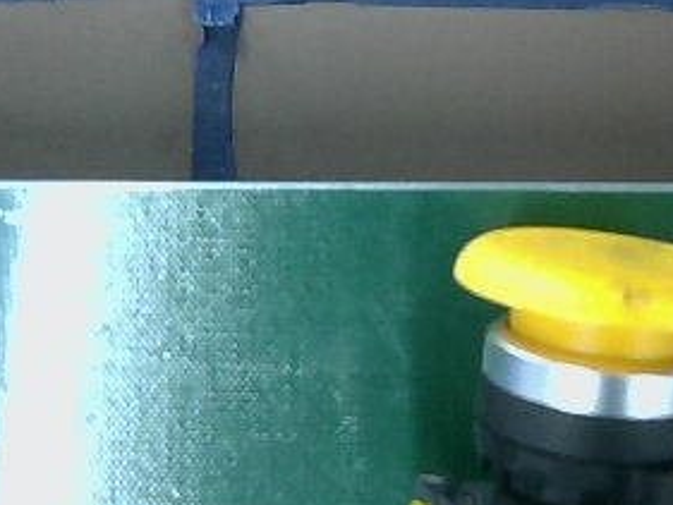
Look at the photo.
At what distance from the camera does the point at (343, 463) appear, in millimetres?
174 mm
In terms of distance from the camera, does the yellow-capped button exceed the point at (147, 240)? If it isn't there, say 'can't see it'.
no
